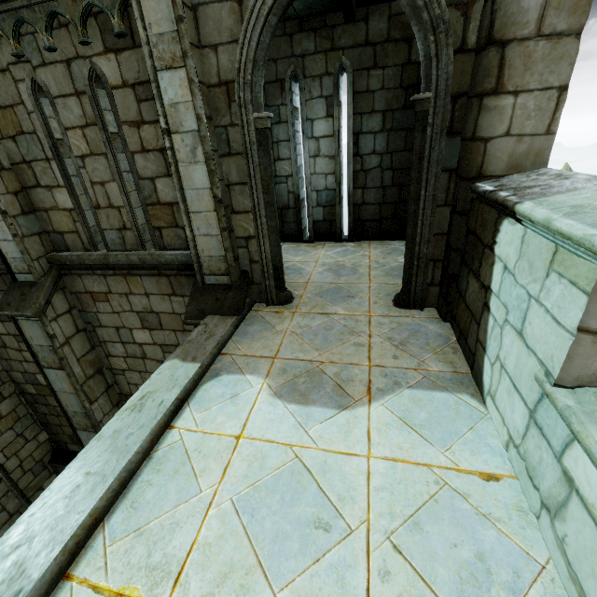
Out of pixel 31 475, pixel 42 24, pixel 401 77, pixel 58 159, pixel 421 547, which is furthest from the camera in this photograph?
pixel 31 475

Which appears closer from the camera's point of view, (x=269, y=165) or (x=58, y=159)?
(x=269, y=165)

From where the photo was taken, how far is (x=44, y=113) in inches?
169

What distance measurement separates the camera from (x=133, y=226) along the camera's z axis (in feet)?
15.8

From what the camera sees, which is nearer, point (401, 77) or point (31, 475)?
point (401, 77)

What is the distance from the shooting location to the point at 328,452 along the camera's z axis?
7.66 feet

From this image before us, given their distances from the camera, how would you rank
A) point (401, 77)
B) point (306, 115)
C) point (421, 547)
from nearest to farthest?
1. point (421, 547)
2. point (401, 77)
3. point (306, 115)

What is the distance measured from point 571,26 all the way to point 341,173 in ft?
15.3

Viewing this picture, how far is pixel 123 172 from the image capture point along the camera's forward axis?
4.48 meters

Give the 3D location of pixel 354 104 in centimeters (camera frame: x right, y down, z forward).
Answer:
(111, -390, 599)

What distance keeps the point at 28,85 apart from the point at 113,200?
172cm

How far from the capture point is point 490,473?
6.88 ft

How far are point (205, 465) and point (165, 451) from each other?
0.41m

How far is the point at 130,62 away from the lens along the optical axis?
3736 millimetres

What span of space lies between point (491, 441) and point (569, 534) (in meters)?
0.79

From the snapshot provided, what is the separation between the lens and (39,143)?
450cm

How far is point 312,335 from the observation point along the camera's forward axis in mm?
3797

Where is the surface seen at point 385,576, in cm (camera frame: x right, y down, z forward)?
(48, 153, 165)

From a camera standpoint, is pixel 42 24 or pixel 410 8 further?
pixel 42 24

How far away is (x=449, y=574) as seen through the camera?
1.63 metres

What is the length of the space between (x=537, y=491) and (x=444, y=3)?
394 centimetres

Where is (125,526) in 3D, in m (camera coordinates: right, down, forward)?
(-1.15, 1.51, 1.98)

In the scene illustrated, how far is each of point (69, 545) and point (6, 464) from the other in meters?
8.67
